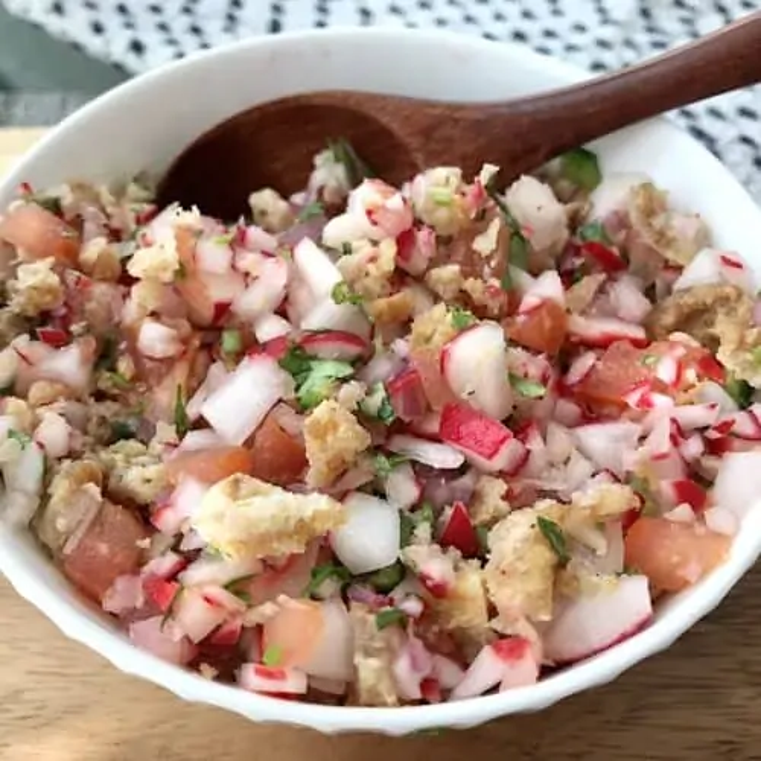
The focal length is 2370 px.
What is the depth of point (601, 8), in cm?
58.1
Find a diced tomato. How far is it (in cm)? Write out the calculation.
Position in the image: (673, 551)
Endpoints: (626, 548), (726, 554)
Apparent size = √((726 − 626)² + (554 − 548)²) = 100 px
Real size ≈ 1.8 cm
Distance = focal length × real size ÷ apparent size = 2370 × 1.8 ÷ 100 = 42.7 cm
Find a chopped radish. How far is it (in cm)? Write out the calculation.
Position in the image: (598, 620)
Endpoints: (545, 650), (649, 591)
Apparent size = √((649 − 545)² + (650 − 591)²) = 120 px
Real size ≈ 2.1 cm
Distance = focal length × real size ÷ apparent size = 2370 × 2.1 ÷ 120 = 41.5 cm
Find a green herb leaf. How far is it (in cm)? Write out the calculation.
Position in the image: (321, 381)
Endpoints: (299, 401), (347, 362)
Apparent size = √((347 − 299)² + (401 − 362)²) = 62 px
Real size ≈ 1.2 cm
Distance = focal length × real size ÷ apparent size = 2370 × 1.2 ÷ 62 = 45.9 cm
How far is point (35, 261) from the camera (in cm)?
46.6
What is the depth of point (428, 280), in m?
0.463
